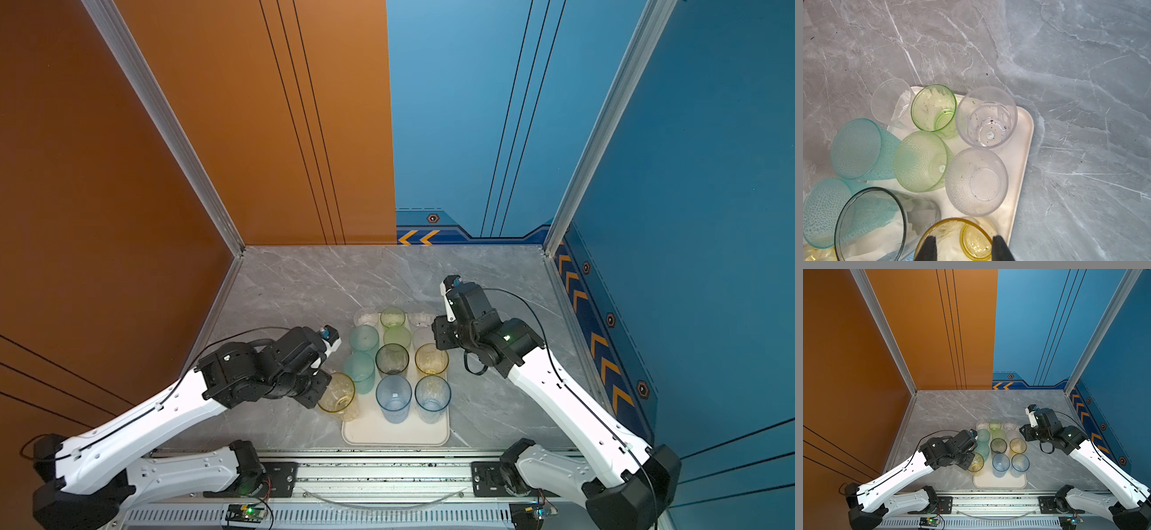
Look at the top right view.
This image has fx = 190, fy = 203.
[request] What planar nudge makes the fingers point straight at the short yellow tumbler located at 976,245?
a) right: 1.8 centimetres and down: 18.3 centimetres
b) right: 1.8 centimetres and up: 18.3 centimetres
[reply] a
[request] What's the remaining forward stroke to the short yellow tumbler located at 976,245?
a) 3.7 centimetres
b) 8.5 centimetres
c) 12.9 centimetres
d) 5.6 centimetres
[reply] c
